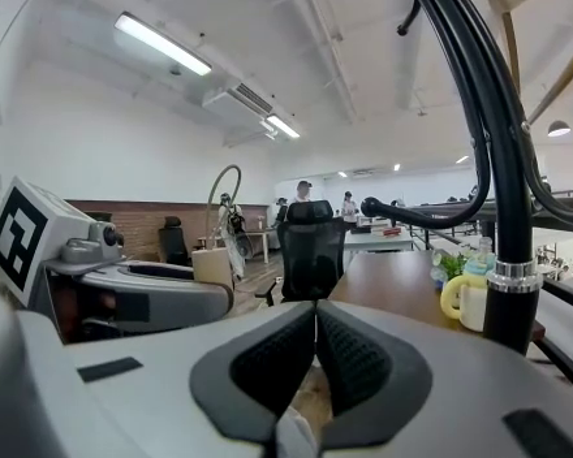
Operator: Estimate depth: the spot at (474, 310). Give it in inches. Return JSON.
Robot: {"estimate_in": 12.3}
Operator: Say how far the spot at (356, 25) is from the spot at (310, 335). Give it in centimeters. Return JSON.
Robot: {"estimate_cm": 314.7}
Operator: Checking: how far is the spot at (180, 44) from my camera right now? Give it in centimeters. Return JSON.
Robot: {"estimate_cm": 143.1}
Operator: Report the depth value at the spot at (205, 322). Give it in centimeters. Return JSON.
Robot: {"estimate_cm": 12.6}
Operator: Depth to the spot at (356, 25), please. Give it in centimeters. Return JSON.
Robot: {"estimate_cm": 162.5}
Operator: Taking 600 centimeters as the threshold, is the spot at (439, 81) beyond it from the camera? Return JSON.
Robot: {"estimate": false}
